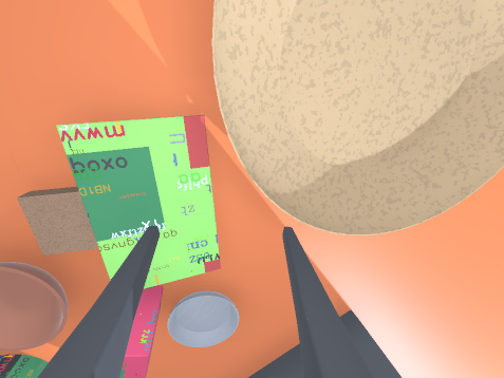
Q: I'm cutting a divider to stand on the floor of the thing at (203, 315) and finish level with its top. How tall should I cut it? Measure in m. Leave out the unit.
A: 0.01
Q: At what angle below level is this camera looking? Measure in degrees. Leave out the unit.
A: 66
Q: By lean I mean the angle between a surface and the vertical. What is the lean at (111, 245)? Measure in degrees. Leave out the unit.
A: 81
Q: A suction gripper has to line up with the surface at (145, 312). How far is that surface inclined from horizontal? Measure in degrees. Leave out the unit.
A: 90
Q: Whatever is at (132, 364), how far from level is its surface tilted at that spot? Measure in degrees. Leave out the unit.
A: 0
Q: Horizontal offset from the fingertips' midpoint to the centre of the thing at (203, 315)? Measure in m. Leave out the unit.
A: 0.12
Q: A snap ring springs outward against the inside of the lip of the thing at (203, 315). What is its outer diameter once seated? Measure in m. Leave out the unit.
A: 0.07
